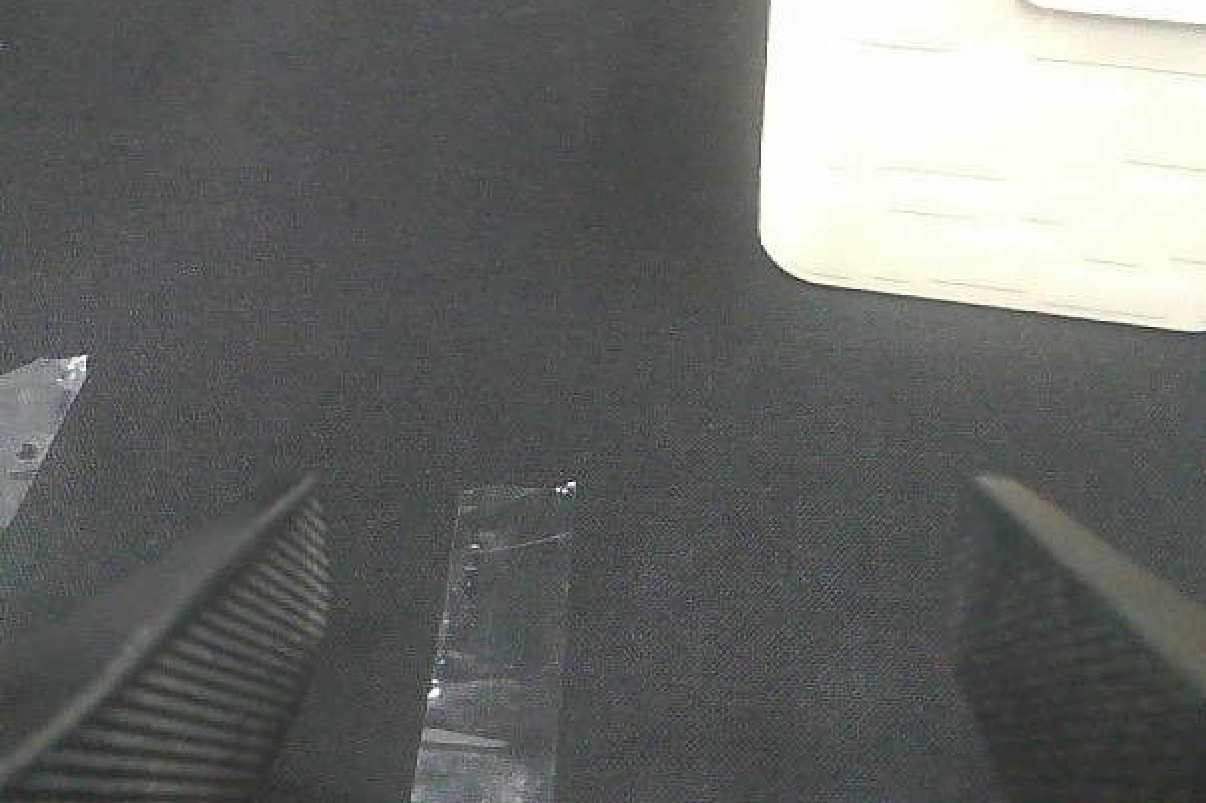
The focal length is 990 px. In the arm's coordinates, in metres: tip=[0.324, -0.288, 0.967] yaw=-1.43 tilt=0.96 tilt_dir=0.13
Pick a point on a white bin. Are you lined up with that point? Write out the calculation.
White bin: at (999, 104)
Where the gripper would land if lowered straight down: below the image
Offset right in the image ≈ 0.130 m
Offset up in the image ≈ 0.201 m
Image right, in the arm's axes = (cos(yaw), sin(yaw)) = (cos(-1.43), sin(-1.43)) = (0.140, -0.990)
Image up, in the arm's axes = (-sin(yaw), cos(yaw)) = (0.990, 0.140)
Move = offset right × image right + offset up × image up = 0.130 × (0.140, -0.990) + 0.201 × (0.990, 0.140) = (0.217, -0.101) m
Target = tip + move = (0.324, -0.288) + (0.217, -0.101) = (0.541, -0.389) m
Distance to move = √(0.217² + (-0.101)²) = 0.239 m
Lined up (within 0.02 m)? 0.239 ≥ 0.02, so no
